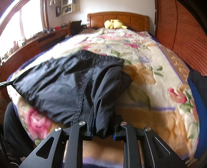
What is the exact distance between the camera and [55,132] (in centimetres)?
6.1

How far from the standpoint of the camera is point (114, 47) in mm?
621

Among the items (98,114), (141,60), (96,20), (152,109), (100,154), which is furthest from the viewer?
(96,20)

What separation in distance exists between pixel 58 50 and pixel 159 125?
3.161 feet

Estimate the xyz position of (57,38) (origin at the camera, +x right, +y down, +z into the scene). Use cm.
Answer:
(-97.4, -104.9, 130.7)

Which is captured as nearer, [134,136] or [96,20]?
[134,136]

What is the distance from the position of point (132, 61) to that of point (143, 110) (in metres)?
0.304

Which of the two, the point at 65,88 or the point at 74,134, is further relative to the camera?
the point at 65,88

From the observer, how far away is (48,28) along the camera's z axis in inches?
49.03

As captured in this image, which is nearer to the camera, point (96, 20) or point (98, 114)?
point (98, 114)

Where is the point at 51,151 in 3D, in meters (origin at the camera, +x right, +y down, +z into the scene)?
(-0.039, 0.047, 0.040)

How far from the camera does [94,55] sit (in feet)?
1.043

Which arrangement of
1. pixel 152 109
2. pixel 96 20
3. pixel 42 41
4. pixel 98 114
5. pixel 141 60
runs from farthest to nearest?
pixel 96 20 > pixel 42 41 > pixel 141 60 > pixel 152 109 > pixel 98 114

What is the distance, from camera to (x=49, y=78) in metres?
0.221

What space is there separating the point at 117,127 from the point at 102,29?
5.416 feet

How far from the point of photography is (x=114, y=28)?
1265 mm

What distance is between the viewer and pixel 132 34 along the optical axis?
1029 millimetres

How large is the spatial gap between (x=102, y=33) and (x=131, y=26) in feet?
2.389

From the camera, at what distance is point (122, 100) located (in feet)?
0.782

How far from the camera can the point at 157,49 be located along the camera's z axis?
521 mm

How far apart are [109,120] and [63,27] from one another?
97.00 inches

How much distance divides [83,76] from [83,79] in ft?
0.045

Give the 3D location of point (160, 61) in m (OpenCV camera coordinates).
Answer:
(0.347, -0.169, 0.425)
